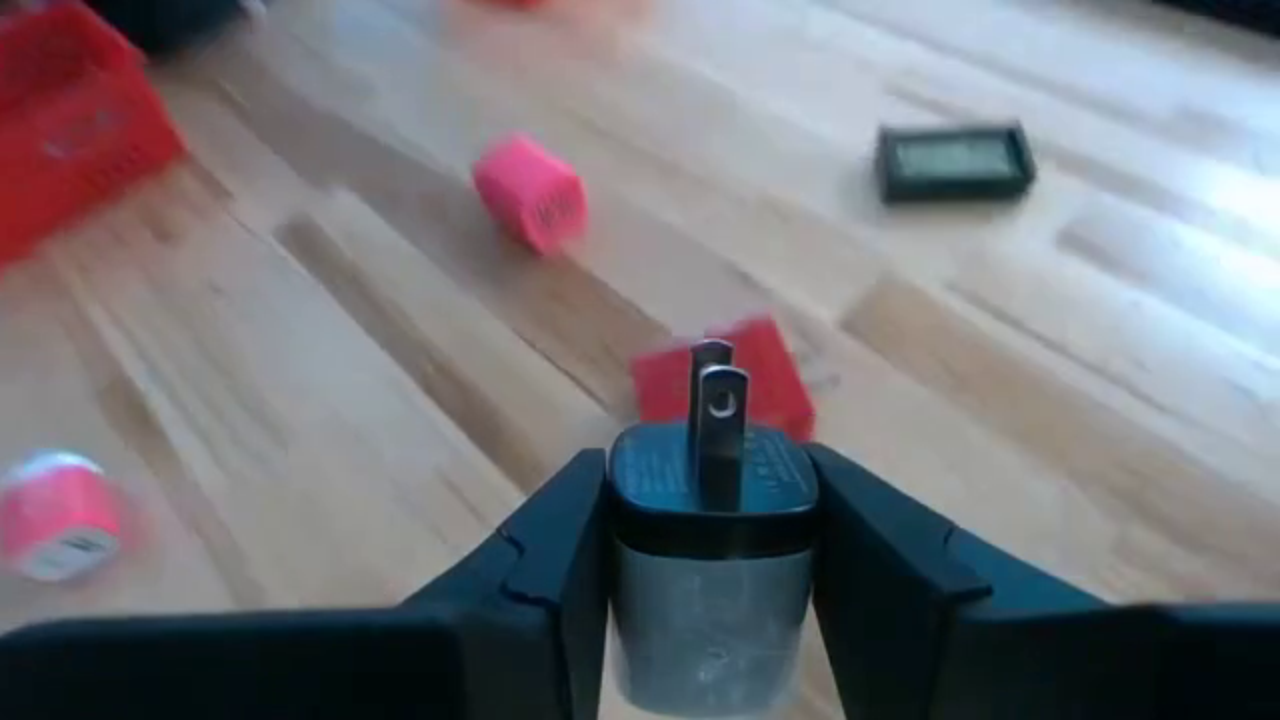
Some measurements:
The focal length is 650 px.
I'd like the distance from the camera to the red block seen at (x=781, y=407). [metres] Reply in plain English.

Along the camera's viewing axis, the red block seen at (x=781, y=407) is 0.220 m out.

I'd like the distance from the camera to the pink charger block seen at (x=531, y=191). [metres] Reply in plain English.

Along the camera's viewing axis, the pink charger block seen at (x=531, y=191) is 0.278 m out.

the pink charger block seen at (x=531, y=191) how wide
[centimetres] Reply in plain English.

The span of the pink charger block seen at (x=531, y=191) from edge to edge is 3.7 cm.

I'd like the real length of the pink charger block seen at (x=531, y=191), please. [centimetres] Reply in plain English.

The longest side of the pink charger block seen at (x=531, y=191) is approximately 5.4 cm.

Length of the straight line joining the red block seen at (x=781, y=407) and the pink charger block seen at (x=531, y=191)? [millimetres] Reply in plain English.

Taking depth into account, the red block seen at (x=781, y=407) and the pink charger block seen at (x=531, y=191) are 143 mm apart.

